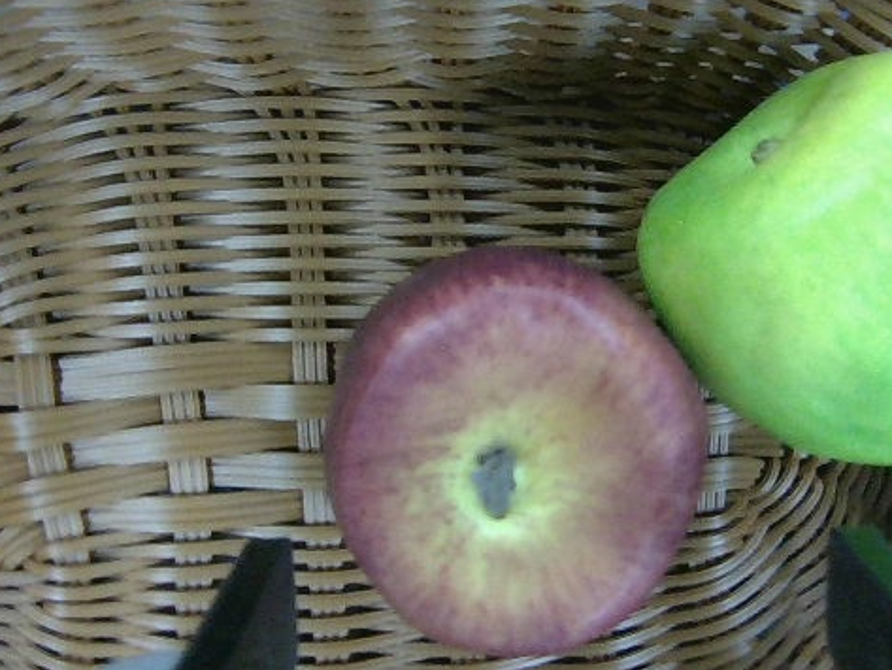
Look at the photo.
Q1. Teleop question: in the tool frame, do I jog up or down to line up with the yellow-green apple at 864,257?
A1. Go up.

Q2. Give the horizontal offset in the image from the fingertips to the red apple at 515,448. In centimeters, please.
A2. 0.7 centimeters left.

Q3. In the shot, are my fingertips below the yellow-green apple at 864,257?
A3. Yes.

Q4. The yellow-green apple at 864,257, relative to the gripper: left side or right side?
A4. Right, that's it.

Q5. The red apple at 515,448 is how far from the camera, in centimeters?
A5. Approximately 15.3 centimeters.

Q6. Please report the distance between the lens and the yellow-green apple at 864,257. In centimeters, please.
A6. Somewhere near 16.2 centimeters.

